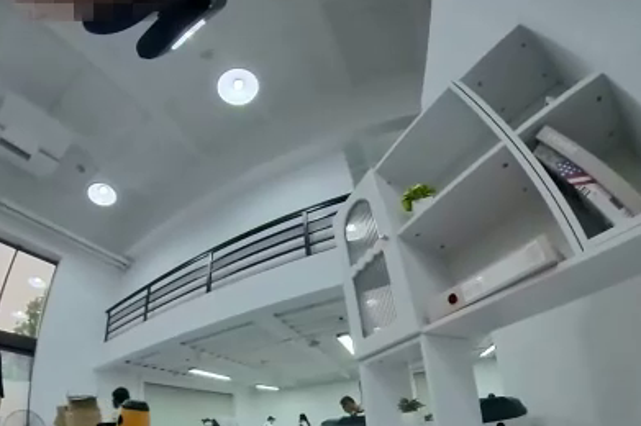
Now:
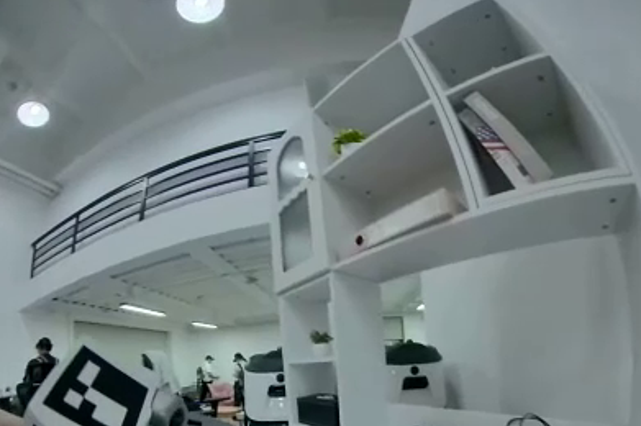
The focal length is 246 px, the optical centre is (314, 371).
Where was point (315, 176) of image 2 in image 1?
[390, 236]
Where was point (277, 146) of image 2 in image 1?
[342, 211]
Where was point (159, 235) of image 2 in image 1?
[226, 305]
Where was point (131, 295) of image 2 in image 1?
[199, 360]
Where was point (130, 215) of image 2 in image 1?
[197, 287]
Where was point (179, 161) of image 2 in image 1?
[239, 236]
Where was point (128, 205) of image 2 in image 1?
[195, 278]
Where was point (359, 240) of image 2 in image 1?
[452, 298]
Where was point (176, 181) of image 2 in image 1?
[238, 254]
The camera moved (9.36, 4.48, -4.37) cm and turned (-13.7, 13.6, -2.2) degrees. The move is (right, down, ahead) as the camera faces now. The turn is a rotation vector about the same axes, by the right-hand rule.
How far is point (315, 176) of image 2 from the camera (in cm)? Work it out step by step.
Same point in image 1: (390, 236)
Lens distortion: too large to triangulate
Depth by eye ≈ 65.2 cm
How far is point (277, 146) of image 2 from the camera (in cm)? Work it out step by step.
Same point in image 1: (342, 211)
Lens distortion: too large to triangulate
Depth by eye ≈ 78.8 cm
